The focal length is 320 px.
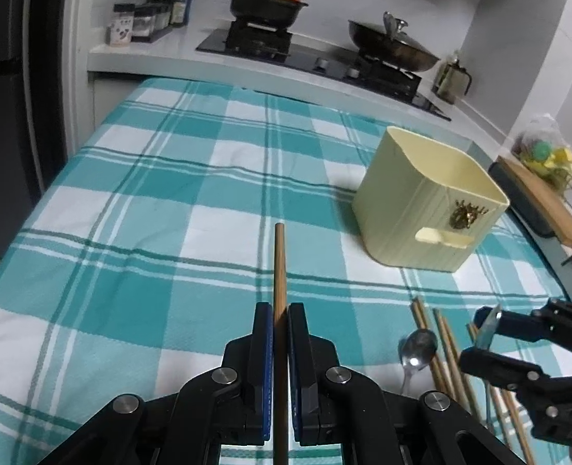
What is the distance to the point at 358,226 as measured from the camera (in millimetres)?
411

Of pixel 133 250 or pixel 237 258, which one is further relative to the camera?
pixel 237 258

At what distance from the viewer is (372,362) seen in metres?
0.268

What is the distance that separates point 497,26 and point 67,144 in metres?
1.518

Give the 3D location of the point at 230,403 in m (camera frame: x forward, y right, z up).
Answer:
(0.075, -0.014, -0.045)

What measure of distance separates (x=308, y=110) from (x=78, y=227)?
21.14 inches

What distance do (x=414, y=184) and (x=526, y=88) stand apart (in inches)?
36.60

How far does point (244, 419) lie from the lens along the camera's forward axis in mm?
70

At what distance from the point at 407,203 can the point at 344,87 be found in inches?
20.52

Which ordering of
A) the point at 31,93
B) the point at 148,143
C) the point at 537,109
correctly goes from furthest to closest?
the point at 537,109, the point at 31,93, the point at 148,143

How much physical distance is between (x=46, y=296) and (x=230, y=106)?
48.7cm

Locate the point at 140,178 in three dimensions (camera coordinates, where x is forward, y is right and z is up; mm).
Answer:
(362, -179, 67)

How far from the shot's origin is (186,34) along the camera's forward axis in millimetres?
809

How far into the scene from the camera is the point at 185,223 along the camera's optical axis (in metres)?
0.329

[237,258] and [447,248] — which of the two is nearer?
[237,258]

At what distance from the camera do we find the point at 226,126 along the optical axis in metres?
0.518

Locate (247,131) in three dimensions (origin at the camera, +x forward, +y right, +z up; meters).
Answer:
(0.520, -0.065, 0.171)

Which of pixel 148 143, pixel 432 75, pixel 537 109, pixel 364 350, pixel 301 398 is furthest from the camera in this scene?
pixel 432 75

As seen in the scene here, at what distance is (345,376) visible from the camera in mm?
80

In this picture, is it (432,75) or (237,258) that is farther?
(432,75)

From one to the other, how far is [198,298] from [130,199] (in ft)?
0.490

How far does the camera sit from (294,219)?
1.258ft

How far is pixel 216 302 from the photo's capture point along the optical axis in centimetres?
27.2
